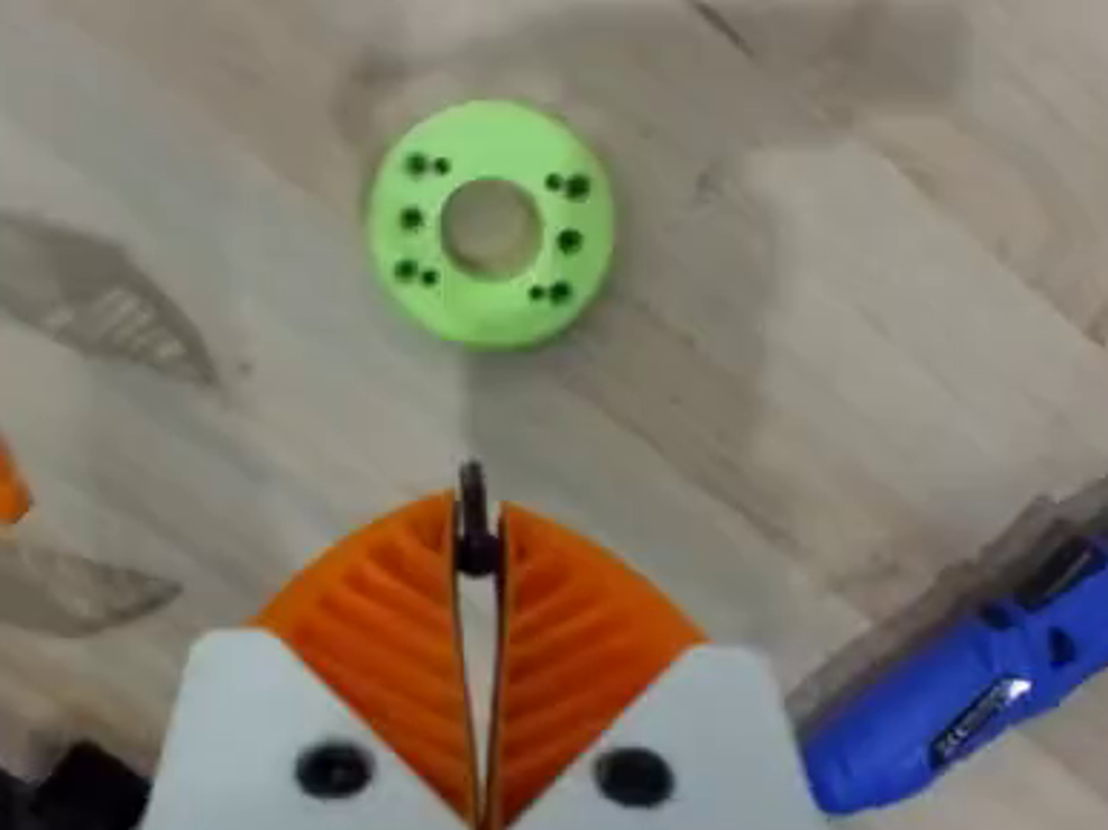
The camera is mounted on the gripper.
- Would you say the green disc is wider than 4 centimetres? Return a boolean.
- True
